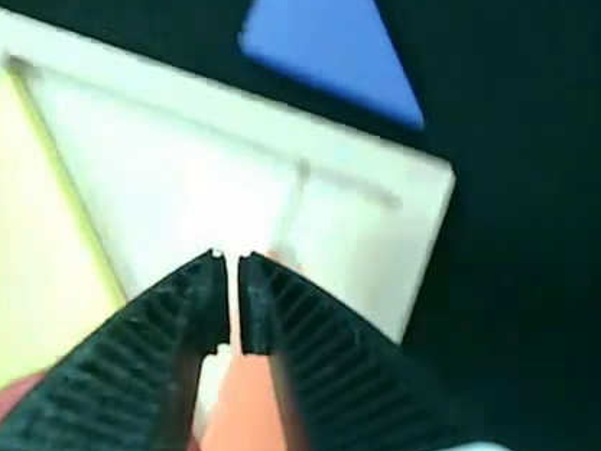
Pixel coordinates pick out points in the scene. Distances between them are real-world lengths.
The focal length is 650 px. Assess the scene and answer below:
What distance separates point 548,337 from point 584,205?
3.3 centimetres

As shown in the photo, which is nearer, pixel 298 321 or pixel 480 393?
pixel 298 321

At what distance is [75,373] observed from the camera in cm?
9.7

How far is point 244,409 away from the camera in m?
0.159

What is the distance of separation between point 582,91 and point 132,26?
0.369 feet

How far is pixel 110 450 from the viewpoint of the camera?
0.277 ft

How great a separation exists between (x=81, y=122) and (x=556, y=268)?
4.79 inches

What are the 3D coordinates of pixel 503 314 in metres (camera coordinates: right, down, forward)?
(0.049, 0.021, 0.162)

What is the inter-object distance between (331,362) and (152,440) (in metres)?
0.030

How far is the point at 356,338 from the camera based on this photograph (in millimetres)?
108

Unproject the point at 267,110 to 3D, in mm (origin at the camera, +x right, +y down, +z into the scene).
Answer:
(-8, -28, 157)

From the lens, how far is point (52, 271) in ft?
0.523

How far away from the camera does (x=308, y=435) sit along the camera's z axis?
9.0cm

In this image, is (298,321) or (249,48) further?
(249,48)

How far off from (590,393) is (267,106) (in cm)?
10.3

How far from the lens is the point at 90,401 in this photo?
0.303 feet

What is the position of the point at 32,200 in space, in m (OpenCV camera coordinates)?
(-0.066, -0.006, 0.159)

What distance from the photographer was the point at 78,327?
0.159 meters

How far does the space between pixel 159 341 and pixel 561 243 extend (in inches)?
4.08

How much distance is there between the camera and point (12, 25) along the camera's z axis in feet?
0.519
